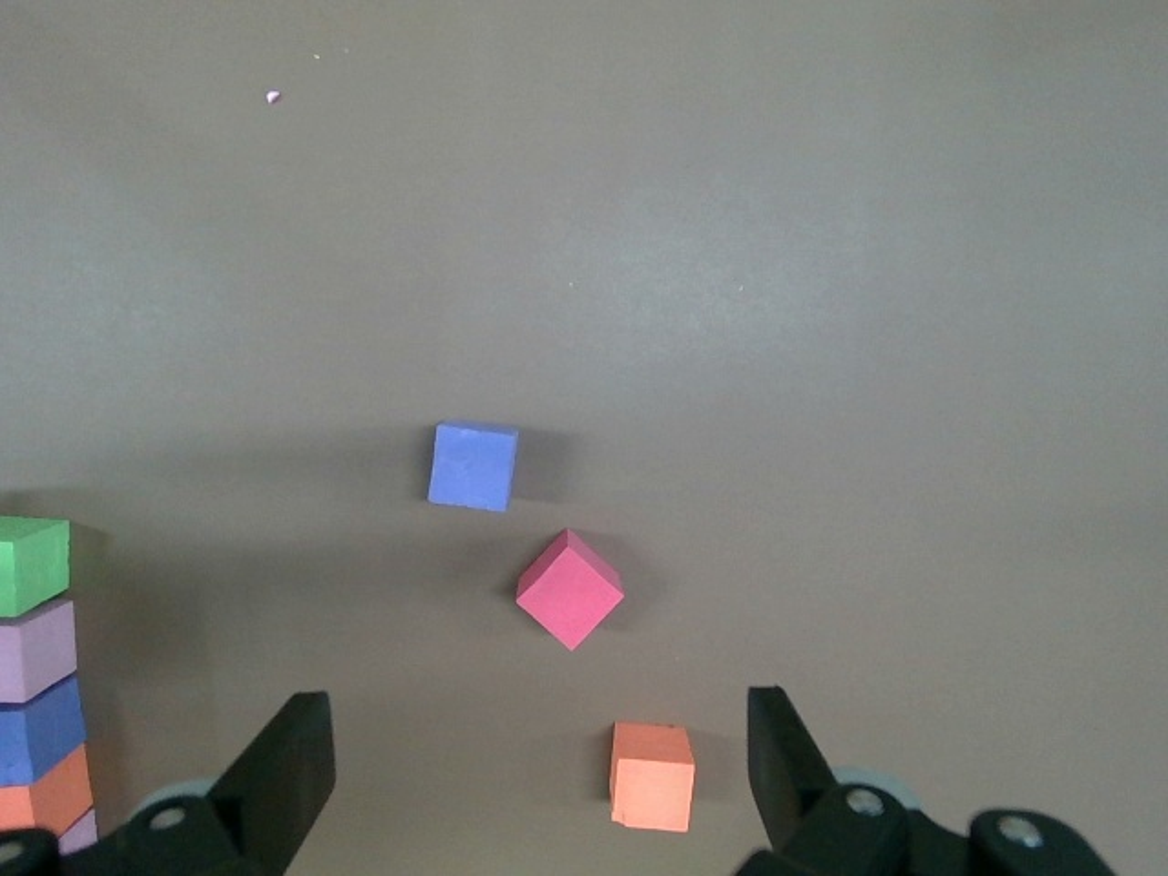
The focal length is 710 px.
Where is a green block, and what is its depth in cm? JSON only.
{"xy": [33, 546], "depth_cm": 54.3}
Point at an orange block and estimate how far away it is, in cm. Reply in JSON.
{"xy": [650, 780], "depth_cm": 55.9}
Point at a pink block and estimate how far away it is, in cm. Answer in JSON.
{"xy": [570, 588], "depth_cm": 53.4}
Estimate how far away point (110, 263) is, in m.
0.56
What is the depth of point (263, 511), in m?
0.58
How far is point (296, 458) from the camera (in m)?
0.58
